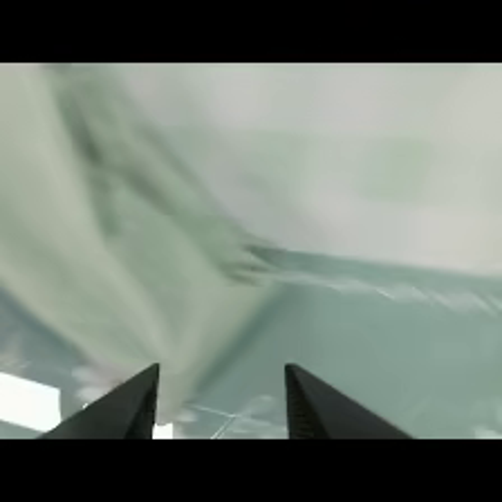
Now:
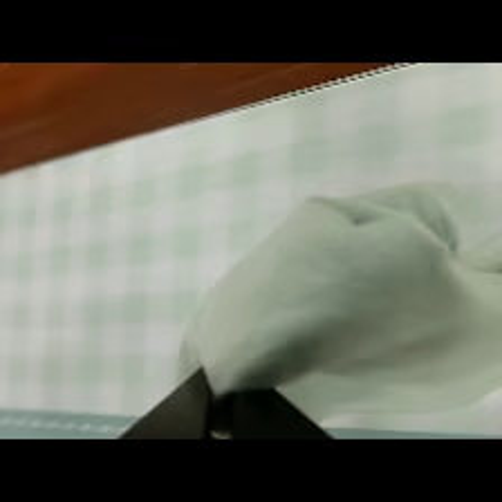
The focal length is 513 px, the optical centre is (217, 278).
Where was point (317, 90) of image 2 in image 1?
out of view
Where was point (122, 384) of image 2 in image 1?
out of view
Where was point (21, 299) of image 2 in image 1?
out of view
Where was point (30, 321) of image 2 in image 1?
out of view
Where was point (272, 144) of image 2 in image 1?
out of view
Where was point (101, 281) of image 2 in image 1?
out of view
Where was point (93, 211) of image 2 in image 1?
out of view
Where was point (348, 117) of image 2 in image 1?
out of view
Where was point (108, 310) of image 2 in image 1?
out of view
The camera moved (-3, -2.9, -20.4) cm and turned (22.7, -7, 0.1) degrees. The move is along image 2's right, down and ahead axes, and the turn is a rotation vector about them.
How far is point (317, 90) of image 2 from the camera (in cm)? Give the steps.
Match in image 1: out of view, so can't triangulate
Depth by eye ~ 58.3 cm
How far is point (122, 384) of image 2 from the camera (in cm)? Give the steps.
Match in image 1: out of view, so can't triangulate
Depth by eye ~ 68.6 cm
